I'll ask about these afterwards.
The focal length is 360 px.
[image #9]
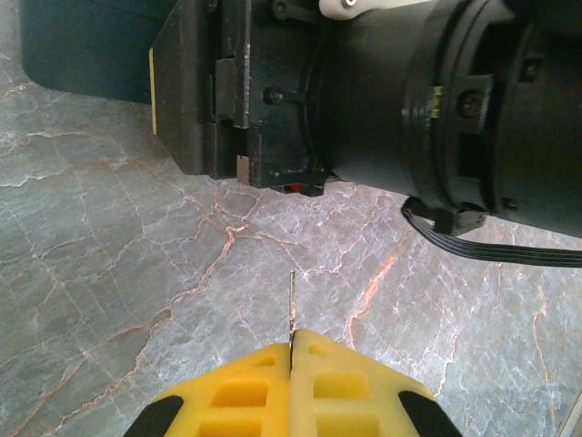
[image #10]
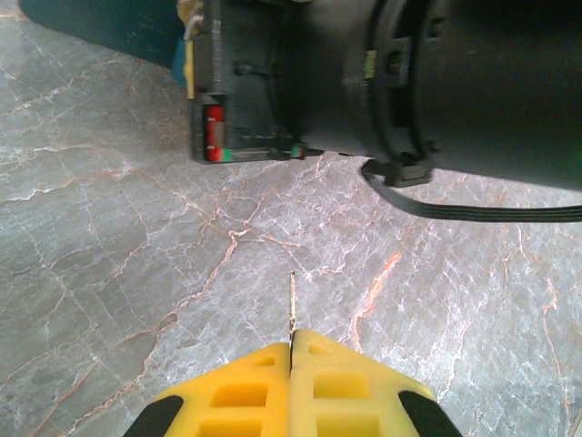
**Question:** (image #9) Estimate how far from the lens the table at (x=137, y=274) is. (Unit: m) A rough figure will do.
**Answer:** 0.16 metres

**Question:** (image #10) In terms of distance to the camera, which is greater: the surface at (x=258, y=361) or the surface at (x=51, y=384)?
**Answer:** the surface at (x=51, y=384)

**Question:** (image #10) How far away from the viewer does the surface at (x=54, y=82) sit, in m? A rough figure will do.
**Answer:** 0.18 metres

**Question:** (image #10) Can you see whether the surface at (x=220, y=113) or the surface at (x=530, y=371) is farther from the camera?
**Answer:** the surface at (x=530, y=371)

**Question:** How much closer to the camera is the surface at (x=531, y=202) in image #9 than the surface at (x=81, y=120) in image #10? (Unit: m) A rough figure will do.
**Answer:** 0.11 metres

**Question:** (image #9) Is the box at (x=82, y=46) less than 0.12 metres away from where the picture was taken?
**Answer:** no

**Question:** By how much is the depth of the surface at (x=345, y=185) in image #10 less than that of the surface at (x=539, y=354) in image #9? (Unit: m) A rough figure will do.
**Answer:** 0.06 metres

